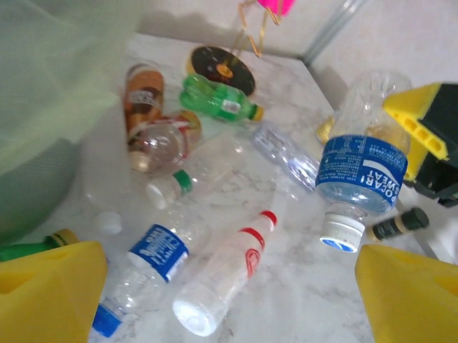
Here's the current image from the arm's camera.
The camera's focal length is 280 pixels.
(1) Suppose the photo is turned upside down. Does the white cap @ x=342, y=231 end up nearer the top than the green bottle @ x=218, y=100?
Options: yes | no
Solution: yes
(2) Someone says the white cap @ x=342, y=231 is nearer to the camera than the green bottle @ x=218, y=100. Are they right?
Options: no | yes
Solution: yes
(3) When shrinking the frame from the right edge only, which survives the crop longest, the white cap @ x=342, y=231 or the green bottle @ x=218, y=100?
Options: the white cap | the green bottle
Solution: the green bottle
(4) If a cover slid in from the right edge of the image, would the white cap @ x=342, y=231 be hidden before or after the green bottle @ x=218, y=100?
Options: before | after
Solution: before
